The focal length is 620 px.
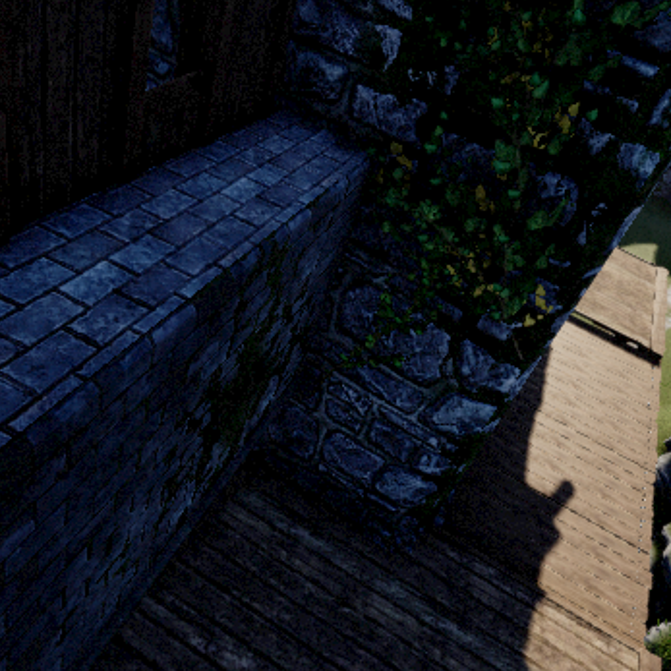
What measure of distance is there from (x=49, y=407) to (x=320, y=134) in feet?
12.6

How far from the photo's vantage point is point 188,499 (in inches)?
182

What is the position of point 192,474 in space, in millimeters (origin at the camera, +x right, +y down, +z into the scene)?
(-1043, 1024, 4404)

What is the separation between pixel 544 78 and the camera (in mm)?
4611

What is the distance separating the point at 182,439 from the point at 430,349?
2.98 m

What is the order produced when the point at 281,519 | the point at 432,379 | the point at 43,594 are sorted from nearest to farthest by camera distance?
the point at 43,594
the point at 432,379
the point at 281,519

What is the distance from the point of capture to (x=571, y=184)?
194 inches

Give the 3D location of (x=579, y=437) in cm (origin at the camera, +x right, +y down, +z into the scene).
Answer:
(402, 173, 1017)

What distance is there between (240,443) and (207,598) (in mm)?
1736

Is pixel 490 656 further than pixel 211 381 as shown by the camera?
Yes

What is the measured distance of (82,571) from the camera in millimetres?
3153

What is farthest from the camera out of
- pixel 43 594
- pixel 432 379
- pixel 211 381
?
pixel 432 379

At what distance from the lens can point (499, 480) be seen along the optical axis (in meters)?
8.77

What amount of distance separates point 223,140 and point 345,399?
10.3 feet

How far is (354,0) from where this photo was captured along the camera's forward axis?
5.05 metres

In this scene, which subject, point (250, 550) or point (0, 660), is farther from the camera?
point (250, 550)

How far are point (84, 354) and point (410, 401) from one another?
4350 mm

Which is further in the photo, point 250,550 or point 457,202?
point 250,550

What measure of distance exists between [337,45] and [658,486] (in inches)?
681

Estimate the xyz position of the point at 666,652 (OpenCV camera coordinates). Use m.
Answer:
(6.79, 6.55, 12.26)

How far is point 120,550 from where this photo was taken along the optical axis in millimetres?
3612

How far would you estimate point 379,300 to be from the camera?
6080mm

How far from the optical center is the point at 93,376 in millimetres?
2452
